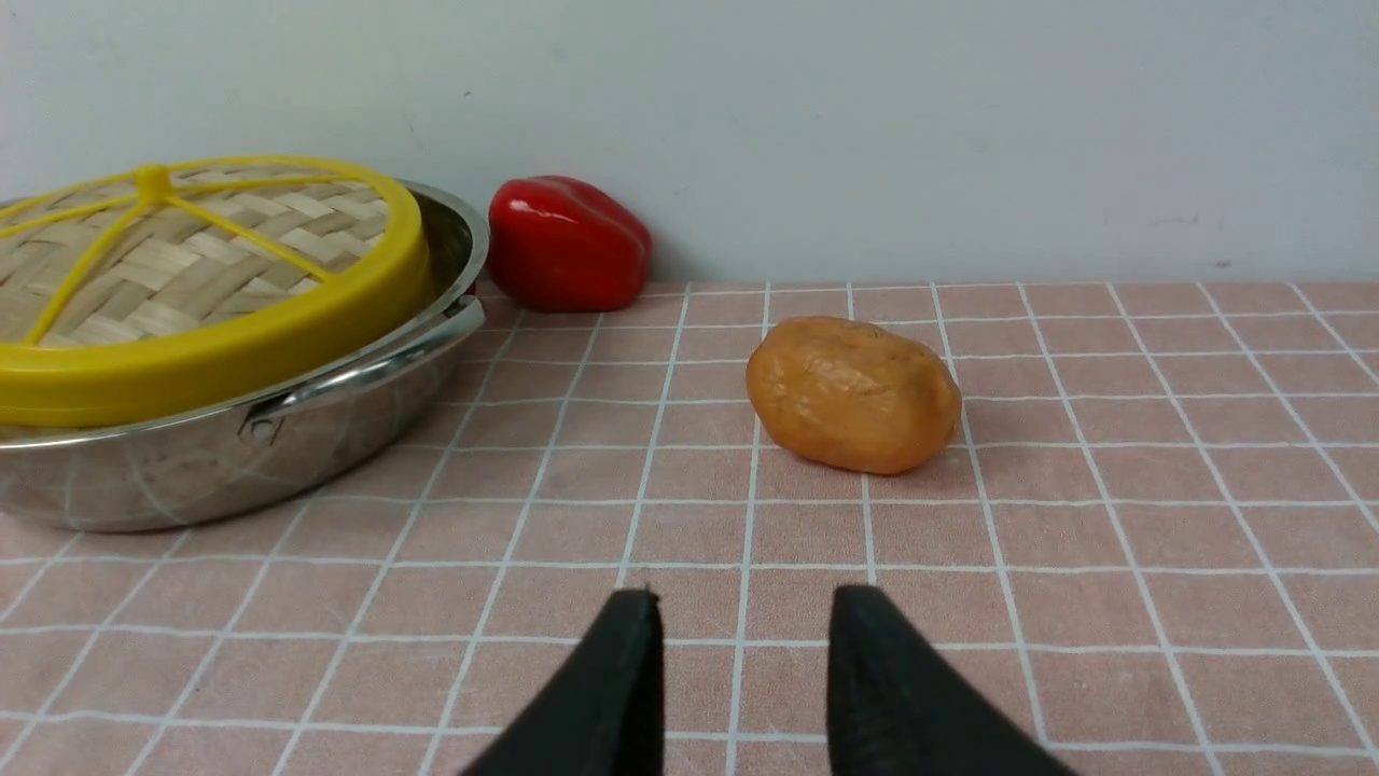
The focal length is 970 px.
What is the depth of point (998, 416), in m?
0.426
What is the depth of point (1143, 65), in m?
0.473
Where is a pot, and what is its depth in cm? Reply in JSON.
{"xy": [184, 470], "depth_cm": 35.5}
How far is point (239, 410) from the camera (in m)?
0.343
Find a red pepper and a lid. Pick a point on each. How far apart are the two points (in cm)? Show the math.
Red pepper: at (572, 244), depth ≈ 50.2 cm
Lid: at (212, 273), depth ≈ 37.7 cm
Gap across the image ≈ 12.4 cm
Depth gap = 50.2 - 37.7 = 12.5 cm
Straight-line distance = √(gap across the image² + depth gap²) = √(12.4² + 12.5²) = 17.6 cm
